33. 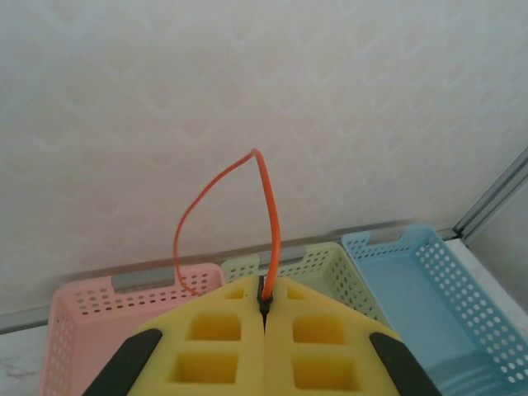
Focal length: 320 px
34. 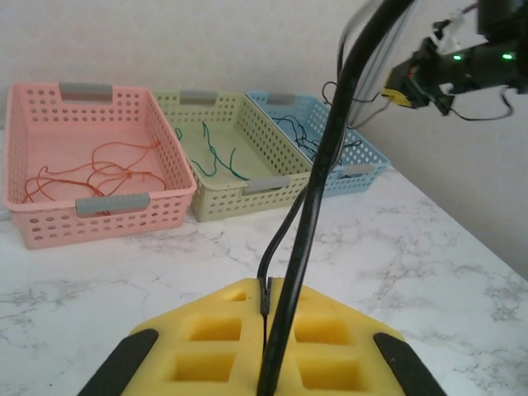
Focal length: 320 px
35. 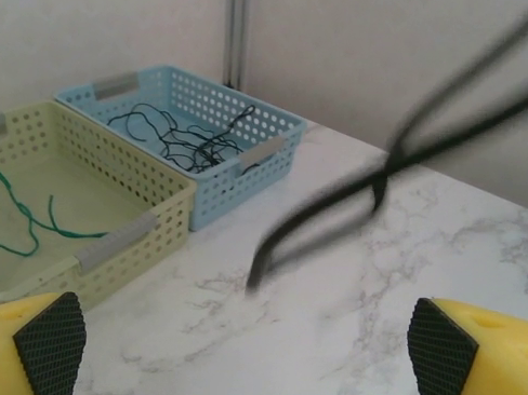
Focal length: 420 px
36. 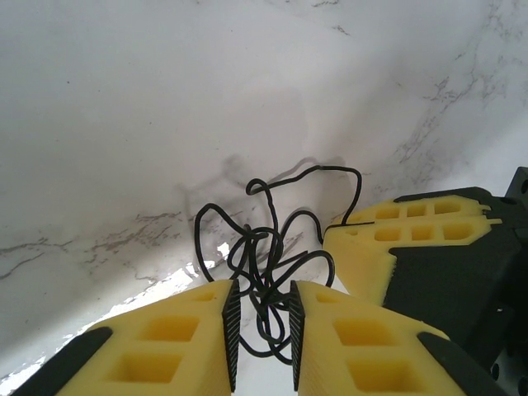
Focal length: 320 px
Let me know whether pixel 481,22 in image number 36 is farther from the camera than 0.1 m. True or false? True
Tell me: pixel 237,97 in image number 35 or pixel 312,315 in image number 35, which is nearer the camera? pixel 312,315 in image number 35
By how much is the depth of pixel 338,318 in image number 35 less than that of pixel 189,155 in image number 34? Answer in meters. 0.201
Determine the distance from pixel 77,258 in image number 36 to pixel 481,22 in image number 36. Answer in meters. 0.278
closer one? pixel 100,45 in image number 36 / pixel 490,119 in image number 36 pixel 100,45 in image number 36
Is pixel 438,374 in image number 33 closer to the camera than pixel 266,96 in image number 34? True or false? True
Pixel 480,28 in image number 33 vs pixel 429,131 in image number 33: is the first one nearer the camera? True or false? True
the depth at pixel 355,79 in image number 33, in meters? 0.349
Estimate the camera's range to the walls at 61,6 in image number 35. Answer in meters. 0.545
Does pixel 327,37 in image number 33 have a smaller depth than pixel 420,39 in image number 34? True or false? True
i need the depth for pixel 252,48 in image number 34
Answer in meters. 0.687
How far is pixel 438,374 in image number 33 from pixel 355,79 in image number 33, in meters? 0.461
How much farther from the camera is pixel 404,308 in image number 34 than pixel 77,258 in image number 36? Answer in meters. 0.388
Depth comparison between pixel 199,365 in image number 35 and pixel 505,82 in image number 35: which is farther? pixel 505,82 in image number 35
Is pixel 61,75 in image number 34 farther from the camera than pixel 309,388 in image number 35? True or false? True
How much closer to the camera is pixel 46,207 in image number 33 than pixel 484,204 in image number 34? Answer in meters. 0.390
